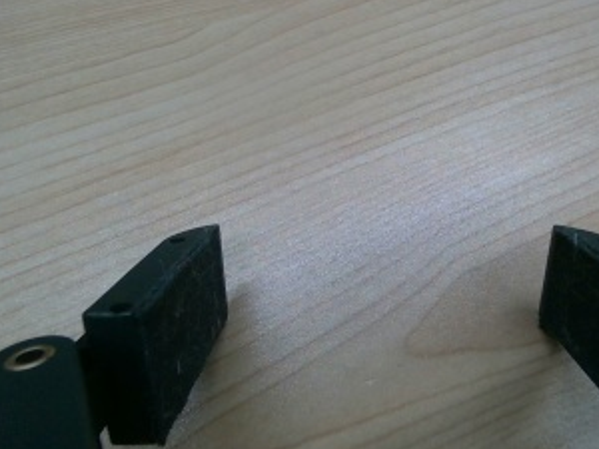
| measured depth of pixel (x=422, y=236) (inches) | 4 |
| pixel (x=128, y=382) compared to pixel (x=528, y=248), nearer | pixel (x=128, y=382) |
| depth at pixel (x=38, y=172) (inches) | 5 |
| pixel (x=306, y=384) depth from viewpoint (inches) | 4 |
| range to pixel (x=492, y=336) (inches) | 4 |
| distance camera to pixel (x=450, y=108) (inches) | 5 |
